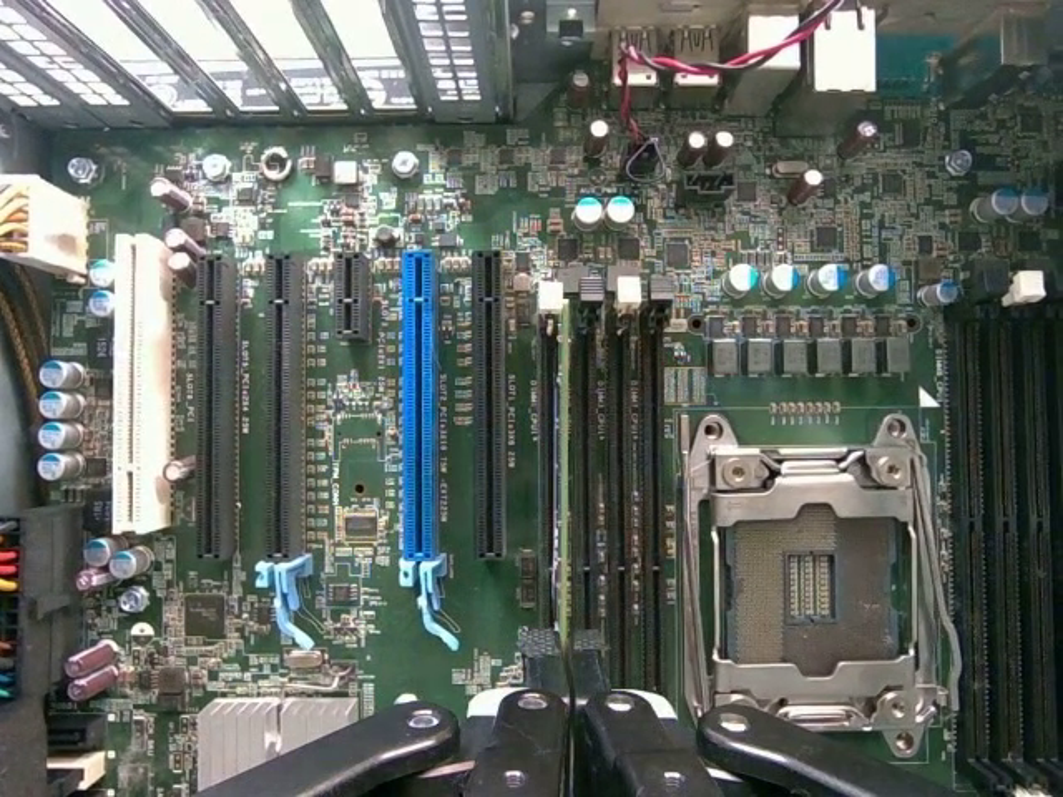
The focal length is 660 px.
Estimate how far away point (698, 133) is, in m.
0.190
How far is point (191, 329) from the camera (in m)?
0.200
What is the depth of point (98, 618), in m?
0.197
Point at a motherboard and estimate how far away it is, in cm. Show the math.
Pixel: (470, 389)
Endpoints: (60, 449), (950, 441)
Span in pixels = sqrt((950 - 60)^2 + (449 - 441)^2) = 890 px
Actual span: about 27.1 cm
Depth = focal length * actual span / span in pixels = 660 * 27.1 / 890 = 20.1 cm
